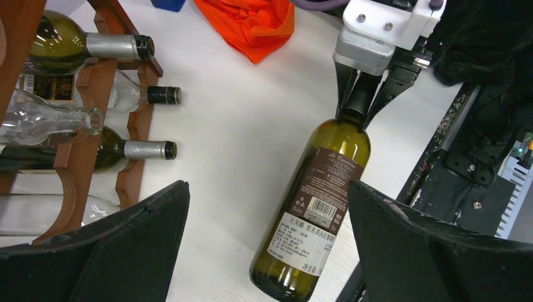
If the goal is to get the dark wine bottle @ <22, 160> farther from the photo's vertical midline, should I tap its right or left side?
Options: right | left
right
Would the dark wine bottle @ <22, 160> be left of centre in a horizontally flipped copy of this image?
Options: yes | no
no
